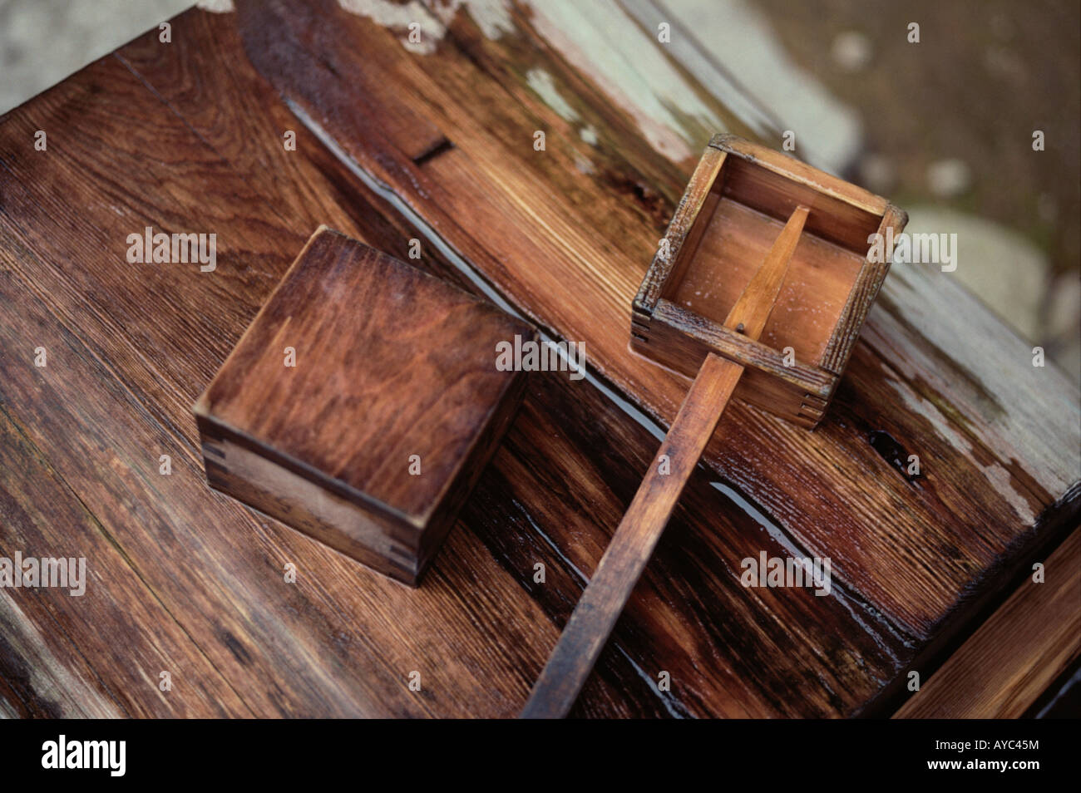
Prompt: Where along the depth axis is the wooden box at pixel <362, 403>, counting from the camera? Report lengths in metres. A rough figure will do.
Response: 0.53 meters

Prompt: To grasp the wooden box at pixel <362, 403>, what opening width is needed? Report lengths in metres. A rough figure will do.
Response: 0.09 meters

